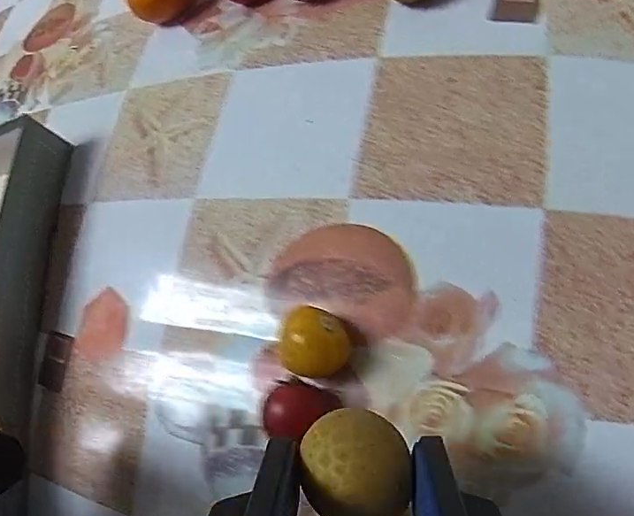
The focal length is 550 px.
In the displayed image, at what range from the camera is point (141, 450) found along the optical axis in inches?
7.51

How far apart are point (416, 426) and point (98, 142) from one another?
0.21 metres

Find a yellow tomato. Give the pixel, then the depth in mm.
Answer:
(312, 341), 159 mm

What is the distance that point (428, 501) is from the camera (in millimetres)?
94

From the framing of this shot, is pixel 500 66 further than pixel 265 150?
No

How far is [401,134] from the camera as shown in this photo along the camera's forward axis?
19.2 centimetres

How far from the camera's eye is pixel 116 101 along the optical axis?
0.865ft

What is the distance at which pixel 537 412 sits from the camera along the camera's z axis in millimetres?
144

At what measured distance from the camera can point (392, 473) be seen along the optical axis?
0.11m

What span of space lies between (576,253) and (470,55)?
0.288ft

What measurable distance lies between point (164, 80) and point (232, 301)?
0.419 ft

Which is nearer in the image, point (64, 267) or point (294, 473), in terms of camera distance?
point (294, 473)

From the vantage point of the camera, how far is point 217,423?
0.597 ft

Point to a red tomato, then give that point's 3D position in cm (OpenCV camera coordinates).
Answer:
[295,410], at (-0.7, 4.5, 15.7)

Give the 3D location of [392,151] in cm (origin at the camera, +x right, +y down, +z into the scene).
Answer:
(2.6, -3.8, 19.1)

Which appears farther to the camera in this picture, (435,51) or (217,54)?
(217,54)

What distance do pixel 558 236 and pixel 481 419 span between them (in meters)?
0.06

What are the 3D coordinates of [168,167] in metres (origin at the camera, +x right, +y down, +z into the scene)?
(-0.065, -0.040, 0.231)

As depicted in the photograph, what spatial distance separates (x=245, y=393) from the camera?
182 mm
